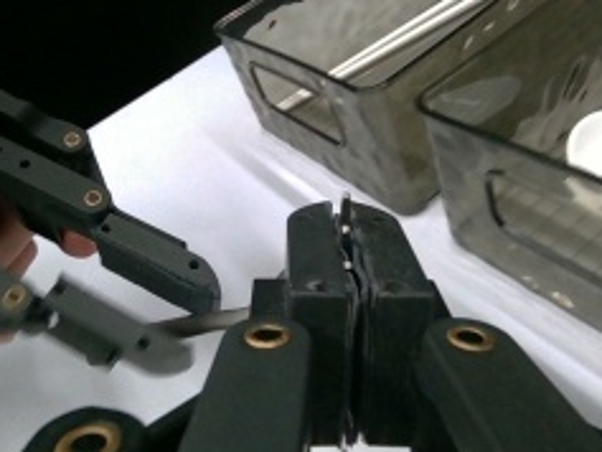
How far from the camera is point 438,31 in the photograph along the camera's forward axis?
38.5 centimetres

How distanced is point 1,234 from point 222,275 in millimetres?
119

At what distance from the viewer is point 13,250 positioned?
20.0cm

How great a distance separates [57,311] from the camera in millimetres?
145

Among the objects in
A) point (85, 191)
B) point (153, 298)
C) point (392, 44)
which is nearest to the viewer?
point (85, 191)

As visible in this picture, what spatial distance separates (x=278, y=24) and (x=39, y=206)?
0.228 metres

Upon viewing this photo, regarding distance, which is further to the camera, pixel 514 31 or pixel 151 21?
pixel 151 21

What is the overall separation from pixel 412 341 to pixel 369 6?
350 mm

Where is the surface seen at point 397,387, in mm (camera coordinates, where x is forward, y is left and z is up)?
(78, -13, -22)

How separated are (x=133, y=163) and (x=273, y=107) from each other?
13.4 centimetres

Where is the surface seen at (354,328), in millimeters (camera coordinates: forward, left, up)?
(78, -7, -14)

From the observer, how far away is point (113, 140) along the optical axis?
1.458 ft

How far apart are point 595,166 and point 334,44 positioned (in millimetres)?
207

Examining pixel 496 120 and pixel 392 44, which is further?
pixel 392 44

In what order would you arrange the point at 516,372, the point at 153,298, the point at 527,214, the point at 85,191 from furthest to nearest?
the point at 153,298 → the point at 527,214 → the point at 85,191 → the point at 516,372

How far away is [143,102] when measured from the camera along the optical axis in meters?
0.475

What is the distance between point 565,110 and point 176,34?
1.737ft

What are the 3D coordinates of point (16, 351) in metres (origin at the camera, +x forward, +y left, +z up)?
(0.306, 0.160, -0.071)

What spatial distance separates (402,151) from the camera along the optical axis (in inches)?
9.74

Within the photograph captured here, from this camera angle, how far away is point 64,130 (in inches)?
6.88

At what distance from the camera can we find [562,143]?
0.894 ft

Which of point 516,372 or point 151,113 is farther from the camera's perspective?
point 151,113

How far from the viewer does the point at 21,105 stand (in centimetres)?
17.5
